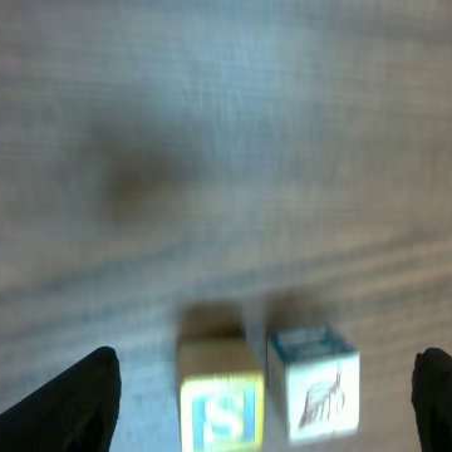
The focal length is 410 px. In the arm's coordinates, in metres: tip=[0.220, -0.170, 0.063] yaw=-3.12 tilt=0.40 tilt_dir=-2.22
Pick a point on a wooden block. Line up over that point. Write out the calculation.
Wooden block: pixel (221, 383)
Where the gripper would land: (215, 285)
Error right in the image ≈ -0.003 m
Error up in the image ≈ -0.025 m
Image right, in the arm's axes = (cos(yaw), sin(yaw)) = (cos(-3.12), sin(-3.12)) = (-1.000, -0.022)
Image up, in the arm's axes = (-sin(yaw), cos(yaw)) = (0.022, -1.000)
Move = error right × image right + error up × image up = -0.003 × (-1.000, -0.022) + (-0.025) × (0.022, -1.000) = (0.002, 0.025) m
New position = tip + move = (0.220, -0.170) + (0.002, 0.025) = (0.222, -0.145) m
Length of the move = √(0.002² + 0.025²) = 0.025 m
Lined up already (within 0.02 m)? 0.025 ≥ 0.02, so no
